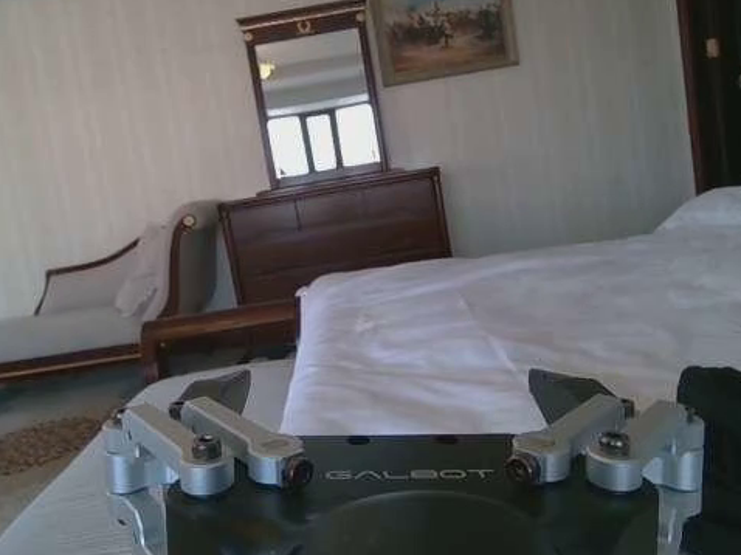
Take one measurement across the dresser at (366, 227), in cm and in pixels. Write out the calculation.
Real span ≈ 113.7 cm
Edges: (229, 255), (443, 212)
Span in pixels = √((443 - 229)² + (255 - 212)²) = 218 px
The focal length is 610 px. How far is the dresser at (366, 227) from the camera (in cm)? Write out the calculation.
Distance = focal length · real span / span in pixels = 610 · 113.7 / 218 = 318.2 cm
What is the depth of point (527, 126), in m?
3.590
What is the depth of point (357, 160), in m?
3.580
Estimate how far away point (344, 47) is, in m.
3.498
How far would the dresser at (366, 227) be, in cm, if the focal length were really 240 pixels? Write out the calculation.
Distance = focal length · real span / span in pixels = 240 · 113.7 / 218 = 125.2 cm
